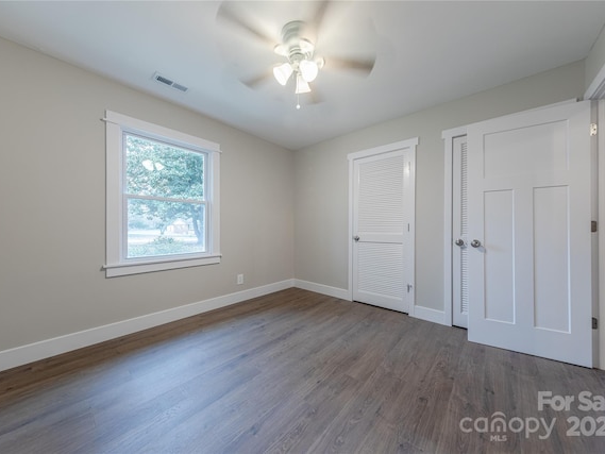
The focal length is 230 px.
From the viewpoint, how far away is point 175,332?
251 centimetres

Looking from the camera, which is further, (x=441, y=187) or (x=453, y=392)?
(x=441, y=187)

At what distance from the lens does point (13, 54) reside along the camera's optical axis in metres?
1.89

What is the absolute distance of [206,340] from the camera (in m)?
2.32

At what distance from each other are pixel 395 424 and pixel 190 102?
11.2ft

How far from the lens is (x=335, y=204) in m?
3.74

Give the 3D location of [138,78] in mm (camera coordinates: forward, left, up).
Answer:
(2300, 1574, 1437)

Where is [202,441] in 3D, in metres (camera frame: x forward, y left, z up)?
(1.25, 0.52, -1.13)

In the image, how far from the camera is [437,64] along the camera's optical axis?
79.3 inches

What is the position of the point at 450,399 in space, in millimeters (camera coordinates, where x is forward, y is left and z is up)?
(1518, -970, -1126)

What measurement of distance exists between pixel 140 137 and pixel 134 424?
8.49ft

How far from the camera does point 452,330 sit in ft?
8.24

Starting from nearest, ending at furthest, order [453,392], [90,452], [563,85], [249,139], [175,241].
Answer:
[90,452]
[453,392]
[563,85]
[175,241]
[249,139]

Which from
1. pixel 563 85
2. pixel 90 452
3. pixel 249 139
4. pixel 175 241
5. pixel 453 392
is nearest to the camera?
pixel 90 452

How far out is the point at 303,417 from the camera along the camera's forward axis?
4.58 ft

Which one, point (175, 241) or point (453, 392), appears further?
point (175, 241)

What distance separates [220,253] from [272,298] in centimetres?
107

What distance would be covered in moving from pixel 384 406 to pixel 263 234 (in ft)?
9.21

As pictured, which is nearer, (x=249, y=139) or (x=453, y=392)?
(x=453, y=392)

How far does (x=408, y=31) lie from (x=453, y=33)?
34cm

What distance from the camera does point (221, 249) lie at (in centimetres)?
328

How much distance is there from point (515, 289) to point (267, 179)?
3348 millimetres

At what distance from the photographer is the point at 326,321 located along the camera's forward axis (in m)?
2.78
